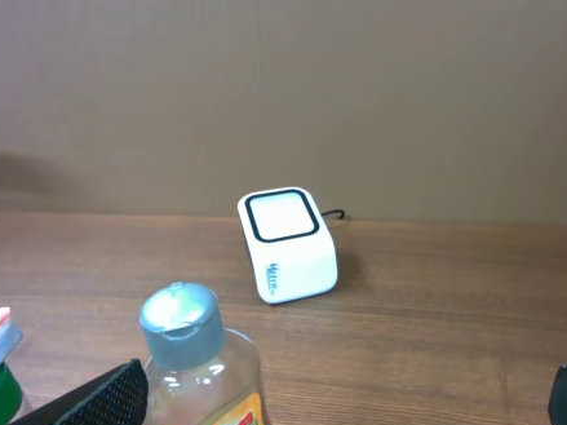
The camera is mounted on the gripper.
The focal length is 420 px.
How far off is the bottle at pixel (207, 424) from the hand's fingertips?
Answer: About 0.116 m
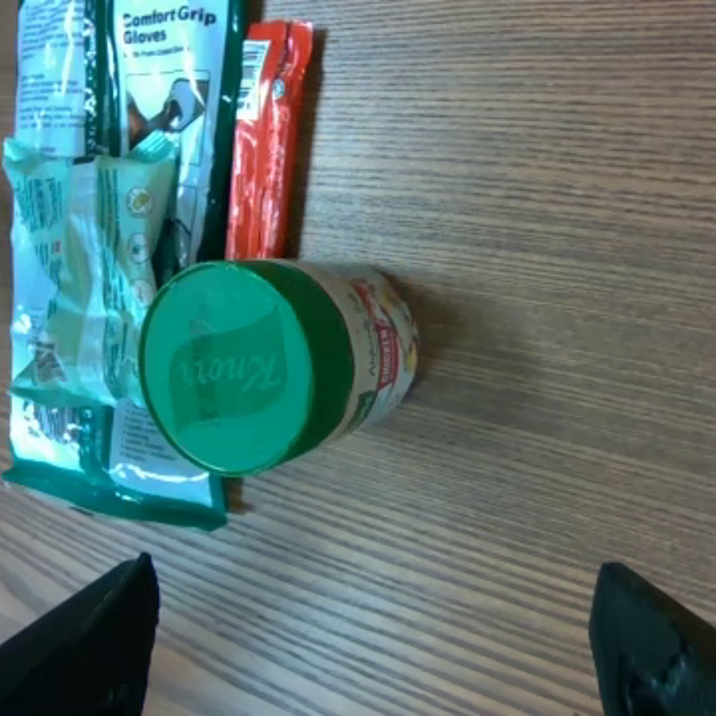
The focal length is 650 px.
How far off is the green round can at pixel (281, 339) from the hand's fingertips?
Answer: About 0.100 m
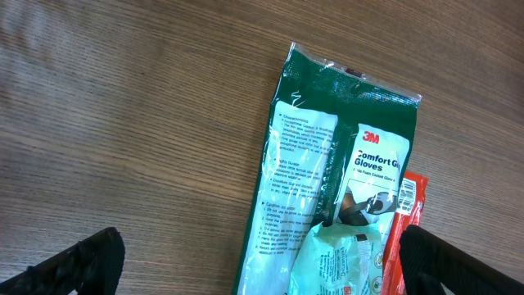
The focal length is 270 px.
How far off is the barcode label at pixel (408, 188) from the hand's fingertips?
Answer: About 0.194 m
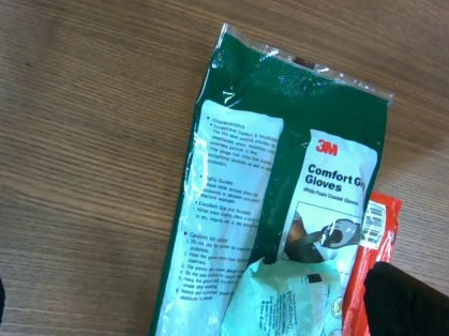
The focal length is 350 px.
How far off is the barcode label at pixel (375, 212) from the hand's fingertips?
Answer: About 0.194 m
